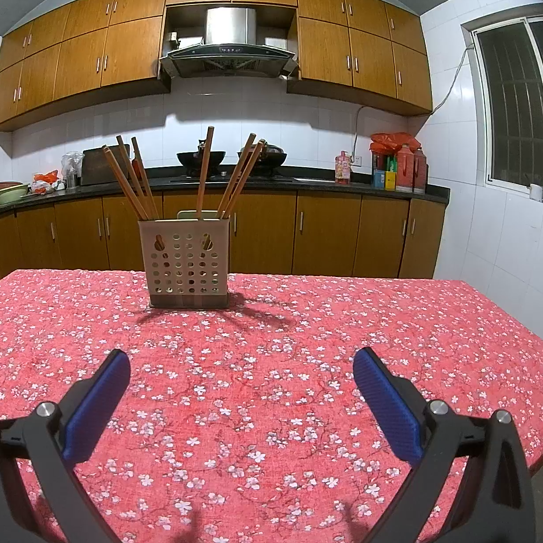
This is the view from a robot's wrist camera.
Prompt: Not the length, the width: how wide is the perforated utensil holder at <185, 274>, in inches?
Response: It's about 5 inches across.

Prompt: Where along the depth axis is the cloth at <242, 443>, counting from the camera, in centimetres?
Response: Maybe 21 centimetres.

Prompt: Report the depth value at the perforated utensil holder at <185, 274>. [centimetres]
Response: Roughly 41 centimetres from the viewpoint.

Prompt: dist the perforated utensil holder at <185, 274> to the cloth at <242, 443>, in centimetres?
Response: The distance is about 27 centimetres.

